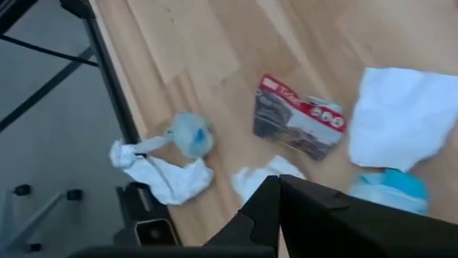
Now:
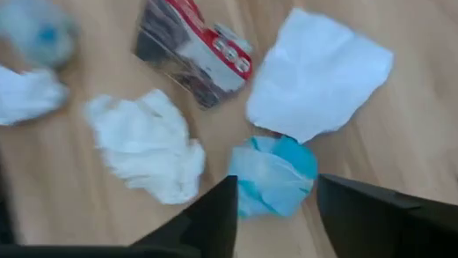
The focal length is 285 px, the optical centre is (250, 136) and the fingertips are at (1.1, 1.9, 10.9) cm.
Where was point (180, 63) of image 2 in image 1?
[290, 133]
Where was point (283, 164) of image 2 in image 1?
[394, 192]
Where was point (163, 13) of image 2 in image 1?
[270, 101]
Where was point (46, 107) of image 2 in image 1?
[202, 186]
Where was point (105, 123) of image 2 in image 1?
[246, 188]
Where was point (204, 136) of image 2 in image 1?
[320, 182]
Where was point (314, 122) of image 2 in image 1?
[409, 151]
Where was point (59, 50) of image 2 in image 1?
[208, 144]
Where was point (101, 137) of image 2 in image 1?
[243, 198]
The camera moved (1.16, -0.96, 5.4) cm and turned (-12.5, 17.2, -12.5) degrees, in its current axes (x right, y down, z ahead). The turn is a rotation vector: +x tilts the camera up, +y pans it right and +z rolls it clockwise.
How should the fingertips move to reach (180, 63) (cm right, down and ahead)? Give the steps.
Match in image 1: (290, 133)
Lens distortion: small
With the camera's turn undone = (290, 133) rotated by (12.5, -17.2, 12.5) degrees = (211, 69)
Disparity in x = 211 - 180 = 31 px
Pixels from centre = 211 - 250 = -39 px
Depth = (focal length · move right - pixels from centre · move ahead) / disparity = (285 · 1.16 - (-39) · 5.4) / 31 = (330.6 - (-210.6)) / 31 = 541.2 / 31 = 17.5 cm
Right of the camera = (x - centre x) · depth / focal length = (180 - 250) · 17.5 / 285 = -4.3 cm
Down from the camera = (y - centre y) · depth / focal length = (63 - 136) · 17.5 / 285 = -4.5 cm
From the fingertips = (right, down, depth) - fingertips = (-4.3, -4.5, 17.5) - (1.1, 1.9, 10.9) = (-5.4, -6.4, 6.6) cm
Between the fingers? no
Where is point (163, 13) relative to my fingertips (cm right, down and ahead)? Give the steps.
Match in image 1: (270, 101)
Lens distortion: small
With the camera's turn undone = (270, 101) rotated by (12.5, -17.2, 12.5) degrees = (197, 30)
Disparity in x = 197 - 163 = 34 px
Pixels from centre = 197 - 250 = -53 px
Depth = (focal length · move right - pixels from centre · move ahead) / disparity = (285 · 1.16 - (-53) · 5.4) / 34 = (330.6 - (-286.2)) / 34 = 616.8 / 34 = 18.1 cm
Right of the camera = (x - centre x) · depth / focal length = (163 - 250) · 18.1 / 285 = -5.5 cm
Down from the camera = (y - centre y) · depth / focal length = (13 - 136) · 18.1 / 285 = -7.8 cm
From the fingertips = (right, down, depth) - fingertips = (-5.5, -7.8, 18.1) - (1.1, 1.9, 10.9) = (-6.6, -9.7, 7.2) cm
Between the fingers? no
